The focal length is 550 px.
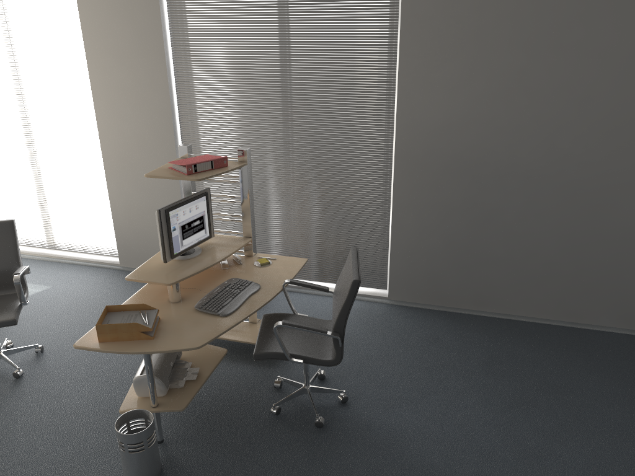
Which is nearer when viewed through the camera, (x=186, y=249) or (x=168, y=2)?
(x=186, y=249)

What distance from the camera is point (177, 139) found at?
5.04 m

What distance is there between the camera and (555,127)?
4.09 metres

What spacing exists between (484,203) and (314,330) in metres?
2.01

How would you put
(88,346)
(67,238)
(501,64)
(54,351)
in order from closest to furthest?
(88,346), (501,64), (54,351), (67,238)

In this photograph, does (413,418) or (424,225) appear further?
(424,225)

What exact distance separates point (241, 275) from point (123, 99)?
2.22m

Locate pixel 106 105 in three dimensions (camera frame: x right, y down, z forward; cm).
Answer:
(-194, -122, 505)

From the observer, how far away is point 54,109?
17.8ft

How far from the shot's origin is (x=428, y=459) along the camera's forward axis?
3.27m

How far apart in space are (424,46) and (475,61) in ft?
1.30

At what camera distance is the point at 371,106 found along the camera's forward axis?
4.47 m

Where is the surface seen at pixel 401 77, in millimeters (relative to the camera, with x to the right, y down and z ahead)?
(650, -1244, 4251)

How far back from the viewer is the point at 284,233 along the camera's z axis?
16.8 feet

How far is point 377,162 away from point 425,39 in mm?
1036

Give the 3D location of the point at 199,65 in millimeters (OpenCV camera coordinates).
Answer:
(-1017, -1487, 4735)

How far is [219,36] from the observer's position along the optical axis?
15.1 ft

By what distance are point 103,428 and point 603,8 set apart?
4.33 metres

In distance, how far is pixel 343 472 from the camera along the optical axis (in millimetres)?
3182

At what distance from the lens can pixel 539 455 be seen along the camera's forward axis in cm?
329

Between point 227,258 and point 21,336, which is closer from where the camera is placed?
point 227,258

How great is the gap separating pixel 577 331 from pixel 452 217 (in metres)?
1.39

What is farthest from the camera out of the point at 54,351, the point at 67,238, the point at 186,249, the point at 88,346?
the point at 67,238
